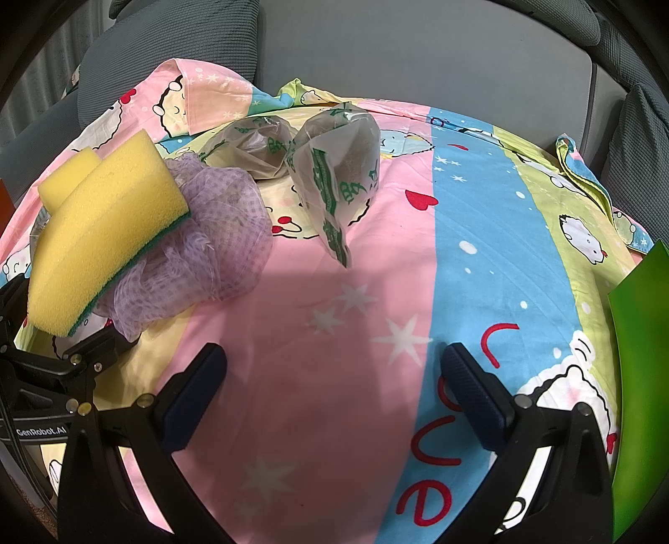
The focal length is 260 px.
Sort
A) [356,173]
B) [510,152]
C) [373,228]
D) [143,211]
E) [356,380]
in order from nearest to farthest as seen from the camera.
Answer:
[143,211] → [356,380] → [356,173] → [373,228] → [510,152]

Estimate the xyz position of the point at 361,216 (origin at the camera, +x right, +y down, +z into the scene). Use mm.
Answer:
(17, -38, 169)

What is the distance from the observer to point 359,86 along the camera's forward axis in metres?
0.41

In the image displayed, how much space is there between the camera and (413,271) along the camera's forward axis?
0.14 meters

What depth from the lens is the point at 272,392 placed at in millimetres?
96

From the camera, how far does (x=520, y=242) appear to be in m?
0.16

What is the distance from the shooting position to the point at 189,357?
104 mm

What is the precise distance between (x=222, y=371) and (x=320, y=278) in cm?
6.8

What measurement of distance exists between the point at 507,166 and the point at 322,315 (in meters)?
0.30

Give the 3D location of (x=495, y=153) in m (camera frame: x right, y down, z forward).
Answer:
(0.222, -0.165, 0.278)

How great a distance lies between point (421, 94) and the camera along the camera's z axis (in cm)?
37.9

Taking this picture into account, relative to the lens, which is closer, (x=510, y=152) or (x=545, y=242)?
(x=545, y=242)

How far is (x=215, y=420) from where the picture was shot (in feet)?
0.28

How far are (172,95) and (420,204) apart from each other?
1.398ft

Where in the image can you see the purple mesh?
(217, 247)

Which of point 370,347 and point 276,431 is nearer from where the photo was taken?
point 276,431

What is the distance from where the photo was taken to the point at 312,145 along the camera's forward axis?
0.342ft

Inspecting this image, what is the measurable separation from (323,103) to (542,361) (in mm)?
498
